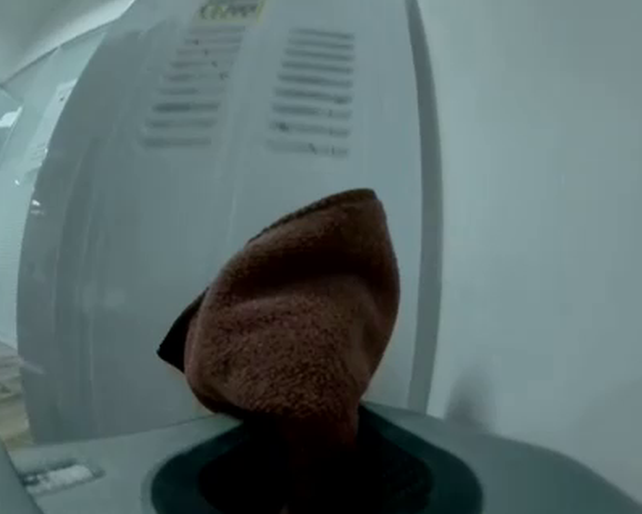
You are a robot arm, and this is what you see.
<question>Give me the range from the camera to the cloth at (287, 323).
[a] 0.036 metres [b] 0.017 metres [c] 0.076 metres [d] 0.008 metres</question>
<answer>c</answer>
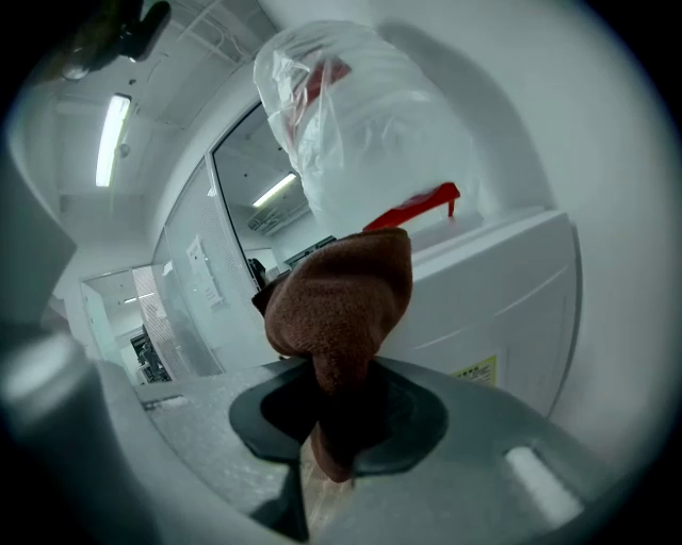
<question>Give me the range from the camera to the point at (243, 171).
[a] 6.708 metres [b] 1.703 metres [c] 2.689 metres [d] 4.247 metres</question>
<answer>c</answer>
